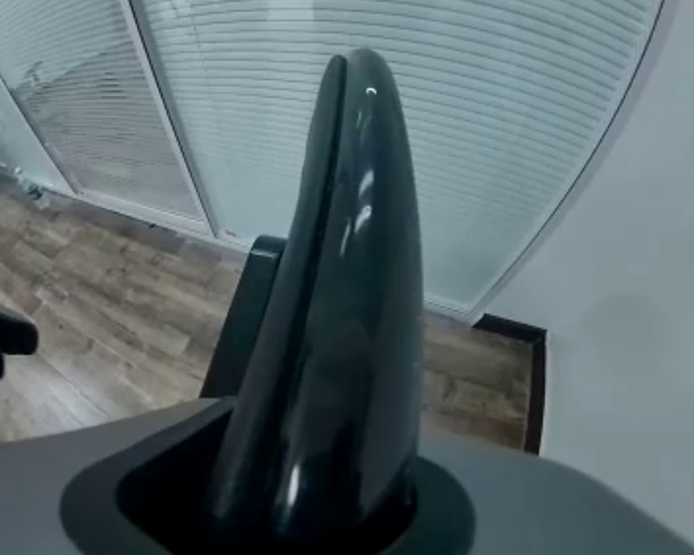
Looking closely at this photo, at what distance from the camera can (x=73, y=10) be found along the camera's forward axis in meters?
0.442

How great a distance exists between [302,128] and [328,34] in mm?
243

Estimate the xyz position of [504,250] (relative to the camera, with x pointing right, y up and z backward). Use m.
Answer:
(0.454, 0.072, -0.831)

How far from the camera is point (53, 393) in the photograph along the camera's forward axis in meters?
0.790

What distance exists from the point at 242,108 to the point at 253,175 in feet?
0.743

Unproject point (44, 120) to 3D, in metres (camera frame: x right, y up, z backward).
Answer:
(-1.452, 0.773, -0.854)

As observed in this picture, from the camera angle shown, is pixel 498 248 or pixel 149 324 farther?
pixel 149 324

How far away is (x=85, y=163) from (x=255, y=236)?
1.030 metres

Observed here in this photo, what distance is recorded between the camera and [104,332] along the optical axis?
0.949 m

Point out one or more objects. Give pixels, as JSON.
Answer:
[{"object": "glossy black backrest", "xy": [346, 267]}]

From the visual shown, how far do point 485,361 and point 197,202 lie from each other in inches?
48.49

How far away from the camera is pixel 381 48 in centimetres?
49.4

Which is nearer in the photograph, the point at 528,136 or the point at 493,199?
the point at 528,136

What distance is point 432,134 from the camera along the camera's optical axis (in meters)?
0.623

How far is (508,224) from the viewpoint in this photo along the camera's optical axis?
2.486 feet

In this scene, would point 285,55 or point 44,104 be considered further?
point 44,104

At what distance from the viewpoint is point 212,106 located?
68.1 cm

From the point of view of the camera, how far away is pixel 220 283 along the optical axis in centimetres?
111.6
